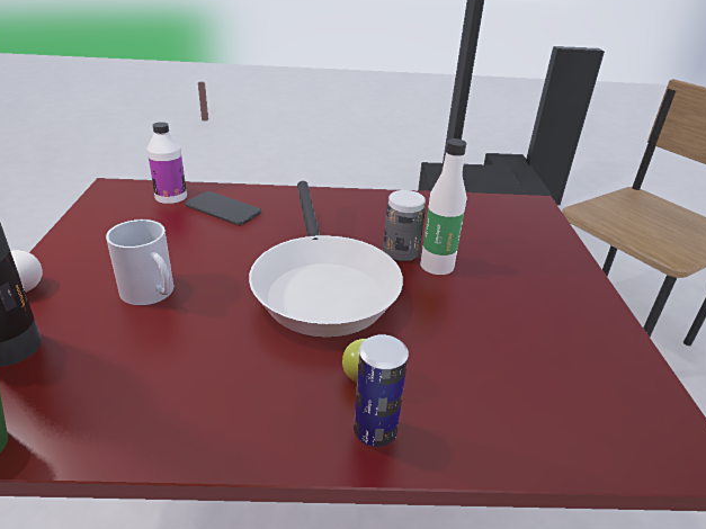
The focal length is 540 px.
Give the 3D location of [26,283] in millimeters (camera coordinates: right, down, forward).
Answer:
(-495, 28, 823)

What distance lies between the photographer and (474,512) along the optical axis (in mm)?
1390

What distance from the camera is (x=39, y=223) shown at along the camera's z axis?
8.118 ft

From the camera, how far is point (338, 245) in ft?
3.123

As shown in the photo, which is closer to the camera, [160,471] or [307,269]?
[160,471]

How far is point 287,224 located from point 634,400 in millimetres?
664

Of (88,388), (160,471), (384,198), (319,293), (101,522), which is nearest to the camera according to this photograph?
(160,471)

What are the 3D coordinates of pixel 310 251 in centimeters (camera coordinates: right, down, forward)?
(-7.5, -2.3, 94.8)

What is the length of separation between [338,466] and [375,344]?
150 mm

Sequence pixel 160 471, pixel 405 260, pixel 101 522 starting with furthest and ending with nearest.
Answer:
pixel 101 522 → pixel 405 260 → pixel 160 471

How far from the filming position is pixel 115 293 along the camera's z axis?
33.92 inches

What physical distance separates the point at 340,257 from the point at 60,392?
1.546 feet

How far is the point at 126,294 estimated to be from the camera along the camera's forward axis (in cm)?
83.2

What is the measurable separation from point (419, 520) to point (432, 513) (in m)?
0.041

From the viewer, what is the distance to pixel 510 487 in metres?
0.605

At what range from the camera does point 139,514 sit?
1340 mm

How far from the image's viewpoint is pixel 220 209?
1.091m

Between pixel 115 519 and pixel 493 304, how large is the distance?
3.534 ft

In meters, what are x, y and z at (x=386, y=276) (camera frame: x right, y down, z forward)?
(0.056, 0.019, 0.897)

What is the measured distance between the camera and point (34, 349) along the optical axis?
742 millimetres

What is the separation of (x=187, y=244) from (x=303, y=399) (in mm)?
432

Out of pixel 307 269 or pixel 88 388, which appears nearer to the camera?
pixel 88 388
